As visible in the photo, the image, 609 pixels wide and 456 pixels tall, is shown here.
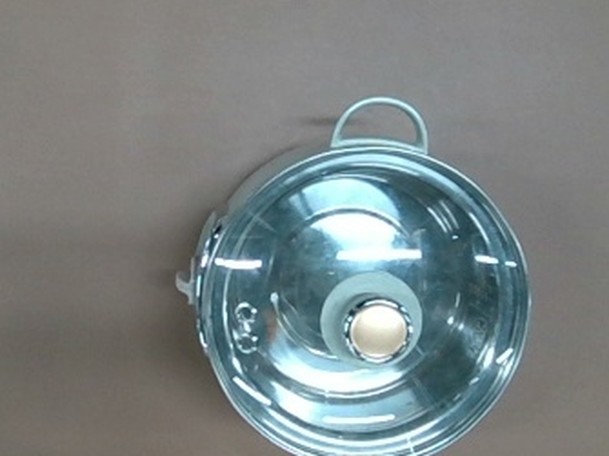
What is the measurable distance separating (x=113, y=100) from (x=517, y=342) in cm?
39.1

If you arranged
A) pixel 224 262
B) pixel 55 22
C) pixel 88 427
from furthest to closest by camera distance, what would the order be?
1. pixel 88 427
2. pixel 55 22
3. pixel 224 262

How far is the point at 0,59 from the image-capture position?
23.75 inches

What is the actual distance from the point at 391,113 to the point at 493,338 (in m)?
0.217

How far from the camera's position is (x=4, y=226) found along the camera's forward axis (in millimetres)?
619

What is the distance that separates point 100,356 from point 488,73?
43.5 centimetres

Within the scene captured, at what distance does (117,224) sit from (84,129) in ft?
0.291

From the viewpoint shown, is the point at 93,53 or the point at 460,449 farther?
the point at 460,449

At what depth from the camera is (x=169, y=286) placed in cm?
63.6

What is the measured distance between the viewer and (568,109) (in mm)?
646

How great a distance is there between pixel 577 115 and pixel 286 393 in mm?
361

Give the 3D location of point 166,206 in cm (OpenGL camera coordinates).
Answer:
(-12.5, 2.0, -62.8)

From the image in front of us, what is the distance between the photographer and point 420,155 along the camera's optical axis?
505 mm

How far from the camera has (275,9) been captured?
617 mm

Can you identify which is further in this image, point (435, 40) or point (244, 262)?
point (435, 40)

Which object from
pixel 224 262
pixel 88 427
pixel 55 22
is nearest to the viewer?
pixel 224 262

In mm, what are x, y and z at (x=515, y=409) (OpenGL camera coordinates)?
(199, -172, -674)

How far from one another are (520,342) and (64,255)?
15.52 inches

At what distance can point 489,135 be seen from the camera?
25.32 inches

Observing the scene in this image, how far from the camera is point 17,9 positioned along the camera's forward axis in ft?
1.968

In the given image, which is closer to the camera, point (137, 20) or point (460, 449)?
point (137, 20)

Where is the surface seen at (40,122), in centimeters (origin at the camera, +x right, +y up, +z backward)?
(-23.4, 9.4, -61.2)

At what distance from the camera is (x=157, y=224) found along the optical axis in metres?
0.629
